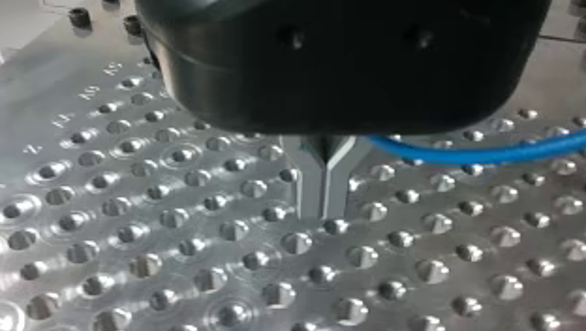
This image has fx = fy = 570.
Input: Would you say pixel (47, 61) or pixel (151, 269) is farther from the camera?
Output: Pixel (47, 61)
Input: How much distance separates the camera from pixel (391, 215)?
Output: 18.3 cm
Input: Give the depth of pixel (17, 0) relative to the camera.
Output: 185.5 cm
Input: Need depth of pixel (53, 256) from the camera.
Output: 16.6 cm
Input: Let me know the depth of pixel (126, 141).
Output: 21.0 cm
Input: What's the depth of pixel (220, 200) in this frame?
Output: 18.7 cm
